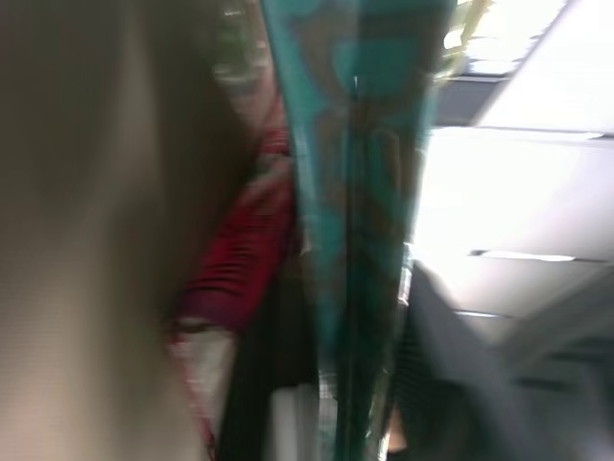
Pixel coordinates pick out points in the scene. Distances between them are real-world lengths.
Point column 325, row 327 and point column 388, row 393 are 2 centimetres apart.
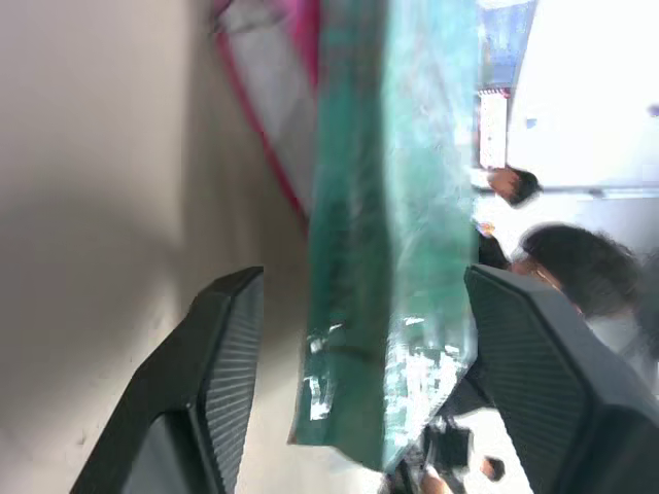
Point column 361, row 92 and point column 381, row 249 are 4 centimetres apart.
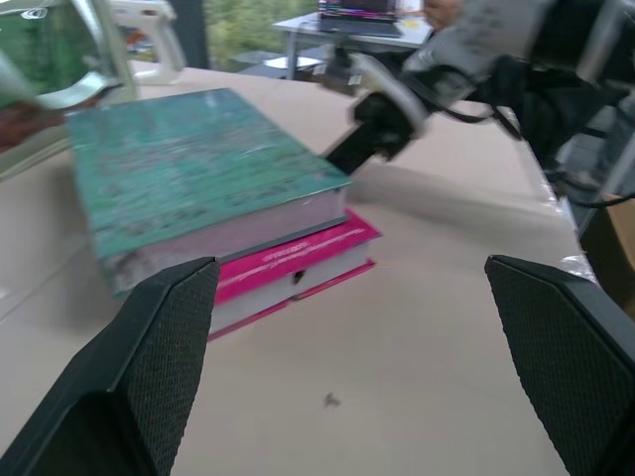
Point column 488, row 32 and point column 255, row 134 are 20 centimetres apart.
